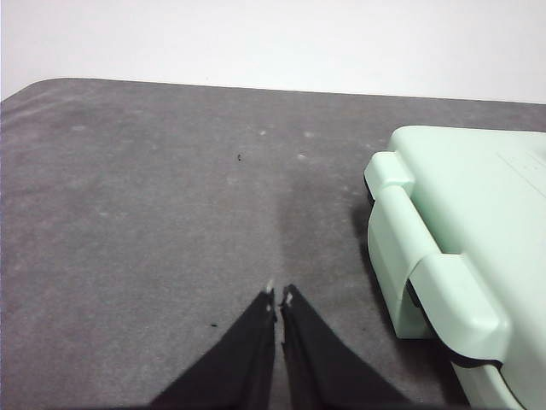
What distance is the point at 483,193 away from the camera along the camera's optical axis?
0.799ft

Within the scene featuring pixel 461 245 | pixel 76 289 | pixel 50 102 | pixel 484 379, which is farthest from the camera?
pixel 50 102

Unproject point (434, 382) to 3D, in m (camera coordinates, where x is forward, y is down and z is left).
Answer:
(0.229, 0.104, -0.091)

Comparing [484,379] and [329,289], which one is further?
[329,289]

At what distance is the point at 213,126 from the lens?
528mm

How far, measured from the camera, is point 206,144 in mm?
479

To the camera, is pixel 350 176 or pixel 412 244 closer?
pixel 412 244

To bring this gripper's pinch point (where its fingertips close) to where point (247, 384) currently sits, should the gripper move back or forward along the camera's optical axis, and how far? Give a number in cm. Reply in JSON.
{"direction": "back", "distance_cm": 4.9}

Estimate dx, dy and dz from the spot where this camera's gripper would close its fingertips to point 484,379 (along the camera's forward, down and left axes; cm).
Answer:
(5.8, 5.2, -9.4)

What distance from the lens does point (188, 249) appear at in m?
0.312

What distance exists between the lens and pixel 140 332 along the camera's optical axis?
0.799 ft

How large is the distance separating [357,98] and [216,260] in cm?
47.7

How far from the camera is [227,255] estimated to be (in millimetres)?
310

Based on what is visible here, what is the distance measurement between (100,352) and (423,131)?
0.288m

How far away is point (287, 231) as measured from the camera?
34.2 centimetres

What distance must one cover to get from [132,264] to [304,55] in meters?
0.495

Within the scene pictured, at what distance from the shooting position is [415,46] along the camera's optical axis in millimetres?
662

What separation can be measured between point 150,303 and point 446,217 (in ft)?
0.650

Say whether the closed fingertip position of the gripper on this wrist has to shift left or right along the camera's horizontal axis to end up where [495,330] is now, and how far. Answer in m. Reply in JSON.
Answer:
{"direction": "right", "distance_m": 0.093}

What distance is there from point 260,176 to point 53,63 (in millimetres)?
455

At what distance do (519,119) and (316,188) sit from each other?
1.452 ft

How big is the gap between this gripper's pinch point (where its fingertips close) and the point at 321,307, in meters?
0.157

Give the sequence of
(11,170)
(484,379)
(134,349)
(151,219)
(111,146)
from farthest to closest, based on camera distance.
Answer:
(111,146) → (11,170) → (151,219) → (134,349) → (484,379)

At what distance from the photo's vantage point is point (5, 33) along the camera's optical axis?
604 mm

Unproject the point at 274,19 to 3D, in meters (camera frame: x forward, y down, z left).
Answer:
(0.623, -0.298, 0.008)

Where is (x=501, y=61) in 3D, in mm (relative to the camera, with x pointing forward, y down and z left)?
(686, -254, -391)

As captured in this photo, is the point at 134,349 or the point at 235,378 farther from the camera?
the point at 134,349
